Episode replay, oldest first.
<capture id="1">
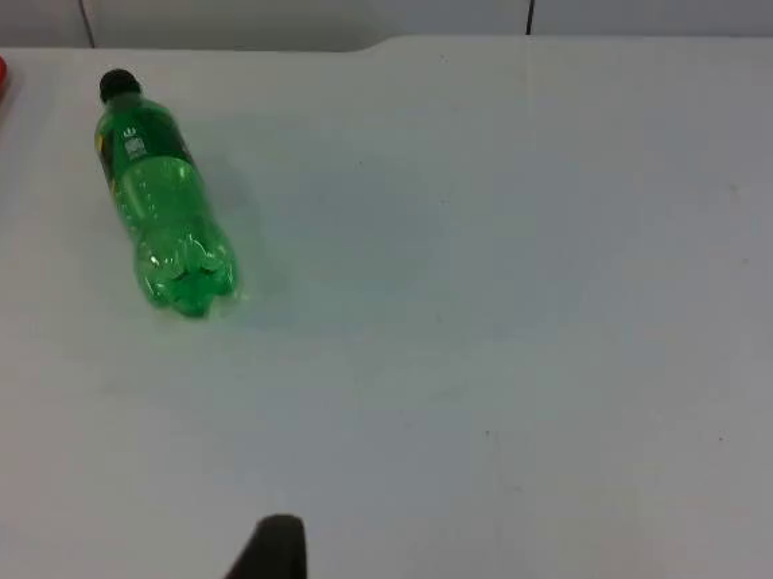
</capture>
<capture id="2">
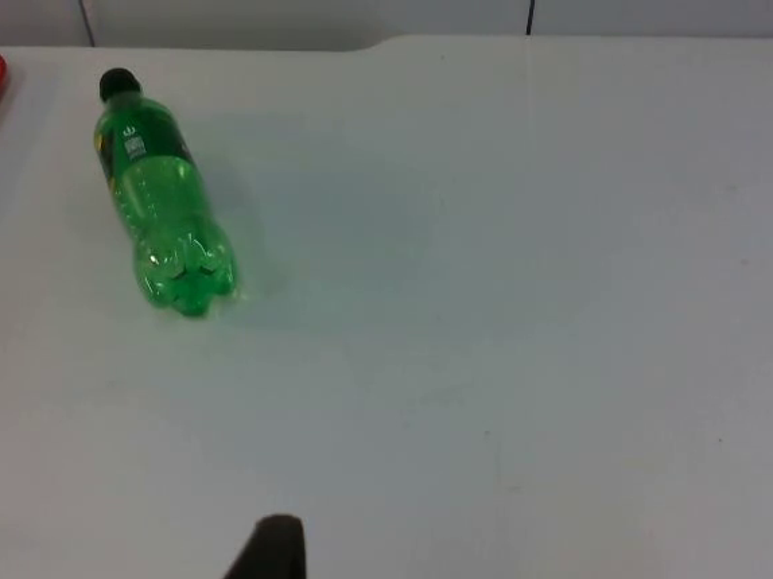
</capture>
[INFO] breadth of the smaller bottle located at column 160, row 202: 0.059 m
